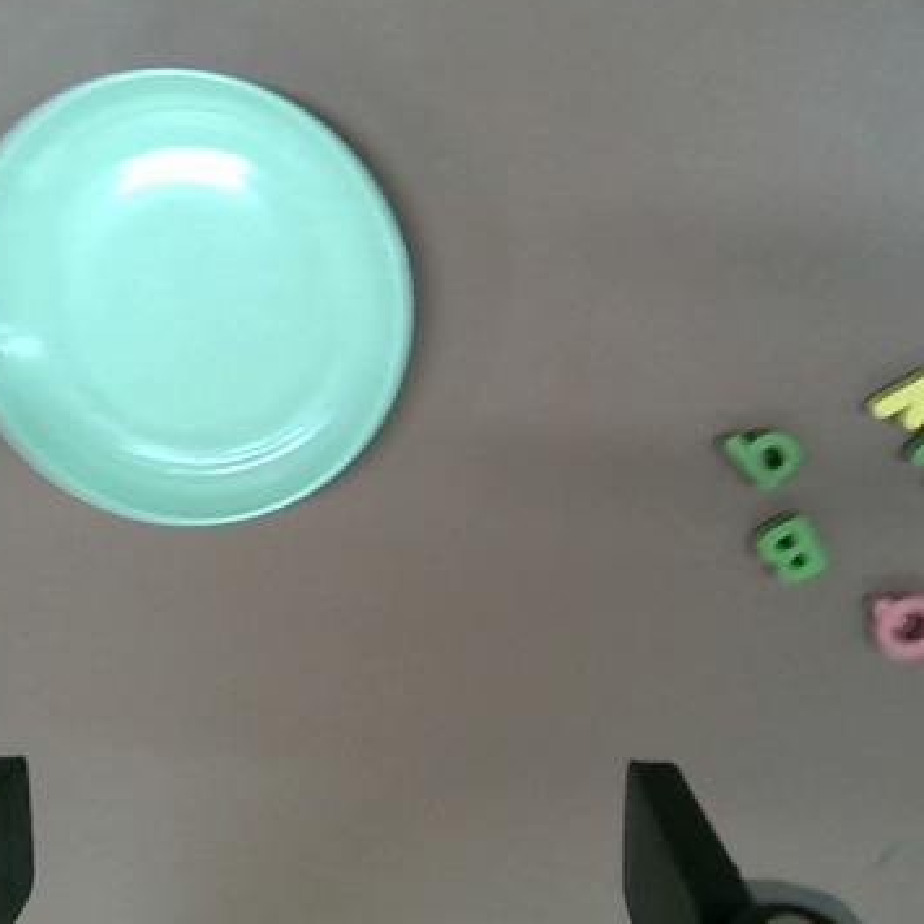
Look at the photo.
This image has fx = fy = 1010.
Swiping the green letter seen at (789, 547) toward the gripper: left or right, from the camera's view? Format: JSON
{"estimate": "left"}

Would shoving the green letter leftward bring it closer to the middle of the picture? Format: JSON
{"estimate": "yes"}

